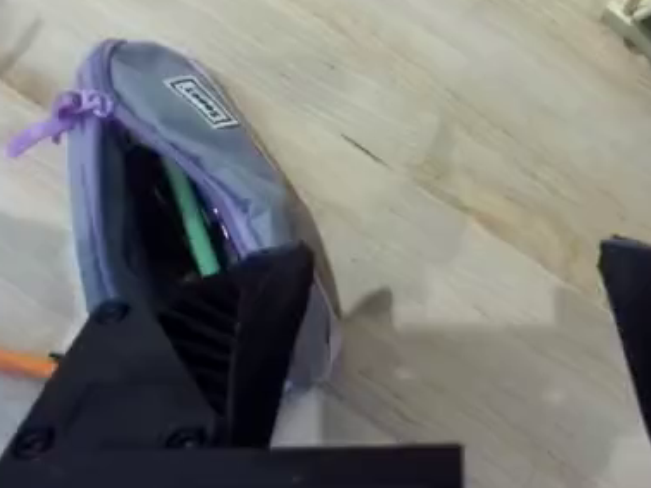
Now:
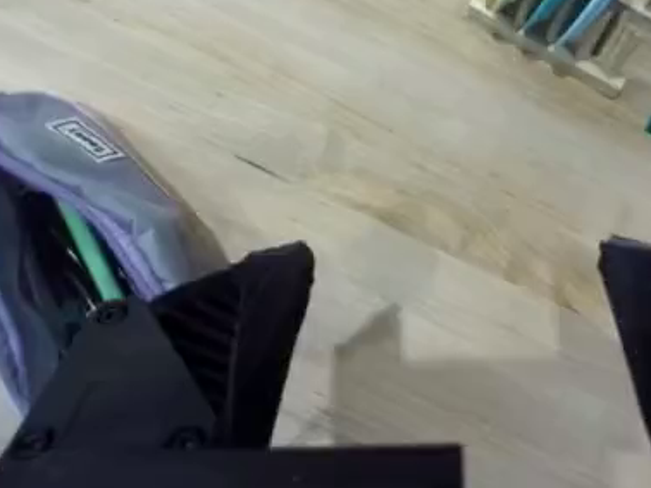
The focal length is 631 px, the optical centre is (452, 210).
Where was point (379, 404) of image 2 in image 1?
[457, 416]
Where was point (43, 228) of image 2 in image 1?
[148, 188]
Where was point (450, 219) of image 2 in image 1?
[554, 234]
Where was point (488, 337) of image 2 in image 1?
[577, 364]
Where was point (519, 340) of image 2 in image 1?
[609, 372]
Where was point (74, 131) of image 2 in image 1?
[191, 91]
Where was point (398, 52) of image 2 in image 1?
[522, 47]
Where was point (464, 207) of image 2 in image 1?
[570, 223]
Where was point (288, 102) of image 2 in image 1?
[402, 85]
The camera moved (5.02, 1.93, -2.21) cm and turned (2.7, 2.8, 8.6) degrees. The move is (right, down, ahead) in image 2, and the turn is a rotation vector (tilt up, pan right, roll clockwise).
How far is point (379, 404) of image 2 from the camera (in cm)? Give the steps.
Same point in image 1: (457, 416)
Lens distortion: small
Without the rotation = (457, 416) rotated by (-2.7, -2.8, -8.6) degrees = (460, 448)
Disparity in x = 460 - 379 = 81 px
Pixels from centre = 460 - 452 = 8 px
Depth = (focal length * move right - pixels from centre * move ahead) / disparity = (631 * 5.02 - 8 * (-2.21)) / 81 = (3167.62 - (-17.68)) / 81 = 3185.3 / 81 = 39.3 cm
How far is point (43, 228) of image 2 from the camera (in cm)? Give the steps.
Same point in image 1: (148, 188)
Lens distortion: small
Without the rotation = (148, 188) rotated by (-2.7, -2.8, -8.6) degrees = (111, 267)
Disparity in x = 111 - 43 = 68 px
Pixels from centre = 111 - 452 = -341 px
Depth = (focal length * move right - pixels from centre * move ahead) / disparity = (631 * 5.02 - (-341) * (-2.21)) / 68 = (3167.62 - 753.61) / 68 = 2414.01 / 68 = 35.5 cm
